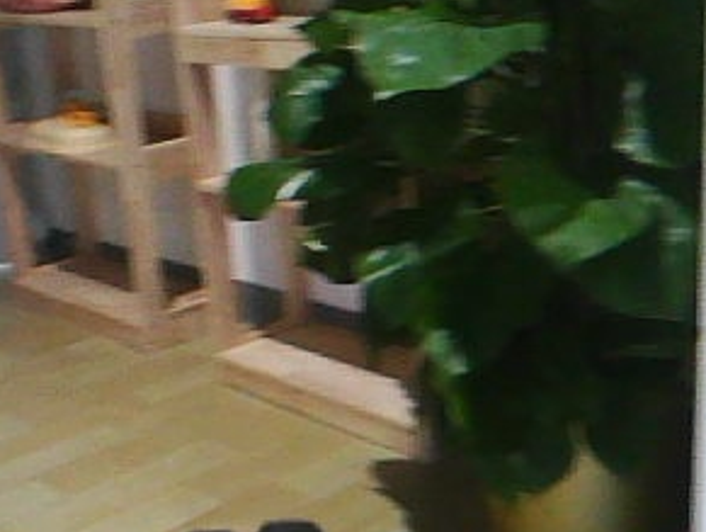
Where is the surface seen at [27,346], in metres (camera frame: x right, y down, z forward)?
(-0.842, 0.208, 3.061)

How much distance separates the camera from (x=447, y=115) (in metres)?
1.597

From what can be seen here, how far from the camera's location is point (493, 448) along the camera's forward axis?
1713 mm

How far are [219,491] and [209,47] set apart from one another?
2.924ft

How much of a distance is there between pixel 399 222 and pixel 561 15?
0.341m

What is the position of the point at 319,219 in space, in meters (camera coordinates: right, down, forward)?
(-0.050, -0.067, 1.778)

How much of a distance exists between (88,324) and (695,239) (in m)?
1.992

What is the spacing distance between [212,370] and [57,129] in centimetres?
81.4

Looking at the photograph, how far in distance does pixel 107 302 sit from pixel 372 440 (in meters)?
1.018

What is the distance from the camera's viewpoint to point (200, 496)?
224.2cm

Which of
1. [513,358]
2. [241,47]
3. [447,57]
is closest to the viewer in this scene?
[447,57]

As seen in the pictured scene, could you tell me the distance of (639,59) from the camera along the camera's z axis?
5.009 feet

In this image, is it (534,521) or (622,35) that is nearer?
(622,35)

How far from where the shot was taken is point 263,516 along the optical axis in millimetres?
2161

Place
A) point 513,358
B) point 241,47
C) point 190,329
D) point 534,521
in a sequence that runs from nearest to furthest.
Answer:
1. point 513,358
2. point 534,521
3. point 241,47
4. point 190,329

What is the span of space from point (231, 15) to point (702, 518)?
1.465m

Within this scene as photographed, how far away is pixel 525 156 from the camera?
1559 millimetres

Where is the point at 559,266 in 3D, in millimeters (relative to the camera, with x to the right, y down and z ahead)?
(239, 1, 1435)

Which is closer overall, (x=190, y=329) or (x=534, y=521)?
(x=534, y=521)

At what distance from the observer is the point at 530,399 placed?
1702 millimetres

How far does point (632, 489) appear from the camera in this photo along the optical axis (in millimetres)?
1830

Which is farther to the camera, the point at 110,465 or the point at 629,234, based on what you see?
the point at 110,465

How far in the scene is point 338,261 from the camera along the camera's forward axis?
1.789m
